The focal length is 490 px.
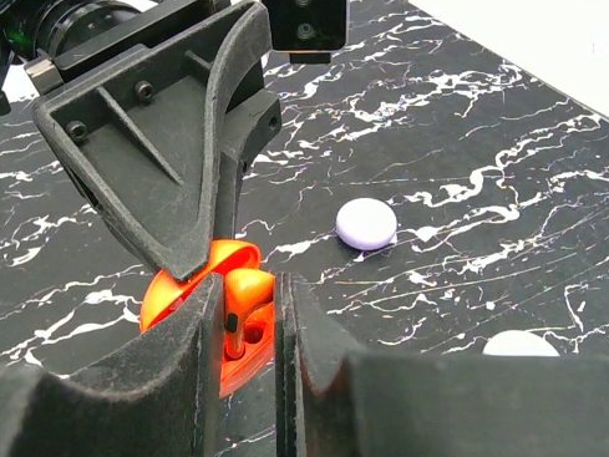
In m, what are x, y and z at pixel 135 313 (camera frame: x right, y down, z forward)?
(-0.130, 0.065, 0.370)

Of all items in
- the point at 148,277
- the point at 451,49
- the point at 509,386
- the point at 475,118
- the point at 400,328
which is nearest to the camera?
the point at 509,386

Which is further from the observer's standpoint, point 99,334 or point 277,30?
point 99,334

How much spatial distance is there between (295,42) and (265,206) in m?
0.21

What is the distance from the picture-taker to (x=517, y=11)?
597 millimetres

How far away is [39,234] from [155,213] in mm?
330

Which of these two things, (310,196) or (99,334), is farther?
(310,196)

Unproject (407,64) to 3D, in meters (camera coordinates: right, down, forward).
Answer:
(0.126, -0.200, 0.602)

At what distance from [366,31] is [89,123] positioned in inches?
22.28

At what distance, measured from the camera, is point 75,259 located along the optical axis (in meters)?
0.41

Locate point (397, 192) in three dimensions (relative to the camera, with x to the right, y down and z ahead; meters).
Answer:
(0.085, -0.033, 0.451)

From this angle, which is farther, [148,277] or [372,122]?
[372,122]

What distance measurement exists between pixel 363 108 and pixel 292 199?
160 mm

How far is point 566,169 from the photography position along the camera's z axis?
46.6 centimetres

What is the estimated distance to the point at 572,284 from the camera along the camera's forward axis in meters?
0.38

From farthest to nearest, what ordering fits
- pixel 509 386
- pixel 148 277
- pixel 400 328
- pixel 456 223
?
pixel 456 223
pixel 148 277
pixel 400 328
pixel 509 386

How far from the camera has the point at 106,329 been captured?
0.36 m

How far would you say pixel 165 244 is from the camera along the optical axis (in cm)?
15.3

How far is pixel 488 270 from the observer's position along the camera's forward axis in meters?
0.39

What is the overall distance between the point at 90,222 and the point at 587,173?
18.03 inches

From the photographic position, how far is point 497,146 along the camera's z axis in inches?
19.34

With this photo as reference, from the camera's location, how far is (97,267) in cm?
40.1

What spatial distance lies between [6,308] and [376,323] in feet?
0.95
